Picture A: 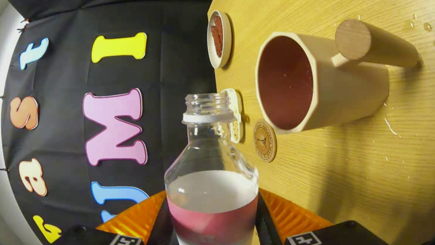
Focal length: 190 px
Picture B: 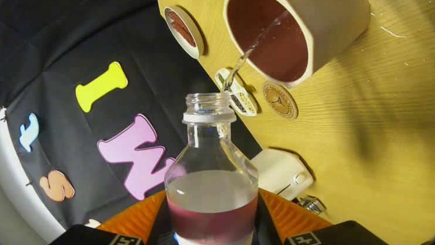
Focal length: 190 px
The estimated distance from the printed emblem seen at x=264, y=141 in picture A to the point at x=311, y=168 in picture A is 0.15 m.
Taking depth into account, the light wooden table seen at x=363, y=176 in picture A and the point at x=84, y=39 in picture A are 1.20 m apart.
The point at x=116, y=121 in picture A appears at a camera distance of 0.75 m.
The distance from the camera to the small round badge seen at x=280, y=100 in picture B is 0.40 m.
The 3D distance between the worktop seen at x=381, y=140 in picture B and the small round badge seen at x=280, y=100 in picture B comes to 0.23 m.
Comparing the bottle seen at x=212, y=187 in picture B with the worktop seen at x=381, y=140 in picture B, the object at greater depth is the worktop.
